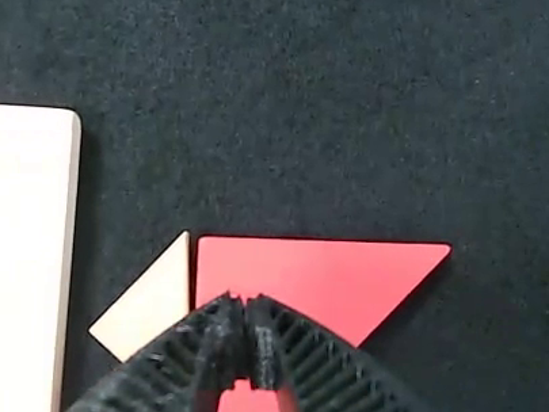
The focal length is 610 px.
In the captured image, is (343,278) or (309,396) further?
(343,278)

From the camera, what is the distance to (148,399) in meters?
0.097

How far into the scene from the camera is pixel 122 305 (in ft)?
0.531

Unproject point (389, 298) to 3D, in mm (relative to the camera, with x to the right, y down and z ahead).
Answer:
(31, 25, 166)

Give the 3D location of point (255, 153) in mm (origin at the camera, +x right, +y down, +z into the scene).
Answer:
(-5, -15, 173)

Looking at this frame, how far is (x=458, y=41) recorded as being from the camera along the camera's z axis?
0.601ft

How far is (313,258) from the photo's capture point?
0.167m

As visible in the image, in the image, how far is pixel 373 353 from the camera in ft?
0.543

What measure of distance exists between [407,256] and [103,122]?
0.298 feet

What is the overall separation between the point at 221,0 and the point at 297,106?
3.7cm

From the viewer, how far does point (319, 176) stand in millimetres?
173

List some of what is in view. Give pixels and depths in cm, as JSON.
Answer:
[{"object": "red triangle", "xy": [330, 281], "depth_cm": 16.6}]

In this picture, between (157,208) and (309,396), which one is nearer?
(309,396)

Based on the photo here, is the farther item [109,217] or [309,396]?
[109,217]

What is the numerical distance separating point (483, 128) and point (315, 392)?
0.358 feet

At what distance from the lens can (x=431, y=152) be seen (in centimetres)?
17.6

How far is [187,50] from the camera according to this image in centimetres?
17.6

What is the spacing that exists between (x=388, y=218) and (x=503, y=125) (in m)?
0.045
